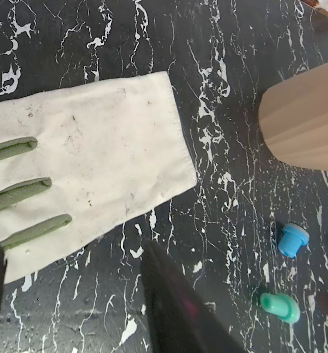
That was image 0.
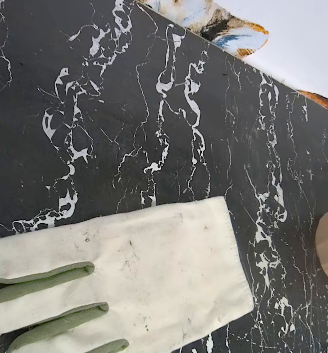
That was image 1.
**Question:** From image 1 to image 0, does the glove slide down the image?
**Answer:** no

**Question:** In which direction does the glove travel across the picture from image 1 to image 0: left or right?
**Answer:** left

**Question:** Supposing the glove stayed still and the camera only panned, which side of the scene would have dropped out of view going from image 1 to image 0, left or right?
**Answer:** left

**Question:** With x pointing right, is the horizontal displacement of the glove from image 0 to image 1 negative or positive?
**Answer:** positive

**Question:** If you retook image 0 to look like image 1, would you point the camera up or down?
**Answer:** up

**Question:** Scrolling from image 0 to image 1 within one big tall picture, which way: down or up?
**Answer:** up

